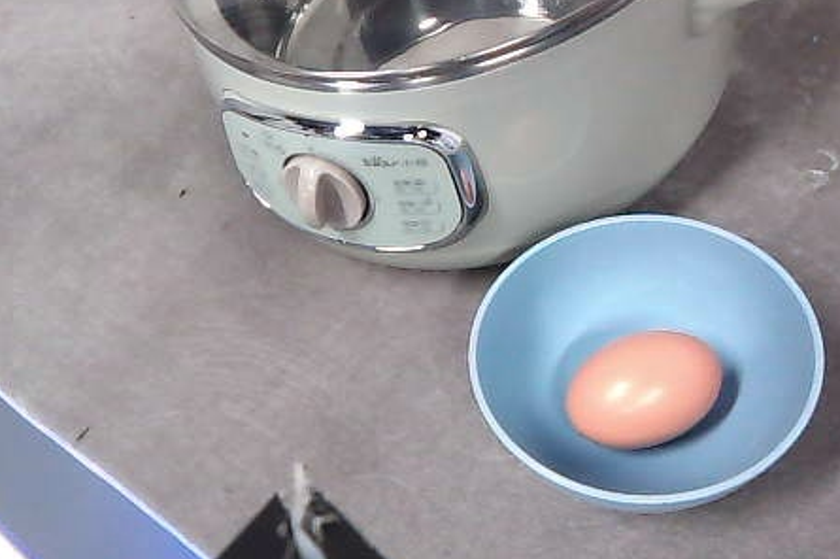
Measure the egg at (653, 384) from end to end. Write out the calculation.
Actual size ≈ 5.9 cm
Opposite edges: (574, 424), (716, 353)
Size in pixels = sqrt((716 - 574)^2 + (424 - 353)^2) = 159 px
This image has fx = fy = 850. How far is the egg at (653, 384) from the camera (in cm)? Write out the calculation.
Distance = focal length * actual size / size in pixels = 850 * 5.9 / 159 = 31.5 cm
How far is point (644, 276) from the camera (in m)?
0.35
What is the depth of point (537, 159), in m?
0.32
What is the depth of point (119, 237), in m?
0.50
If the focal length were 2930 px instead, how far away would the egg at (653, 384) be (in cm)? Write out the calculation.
Distance = focal length * actual size / size in pixels = 2930 * 5.9 / 159 = 108.7 cm
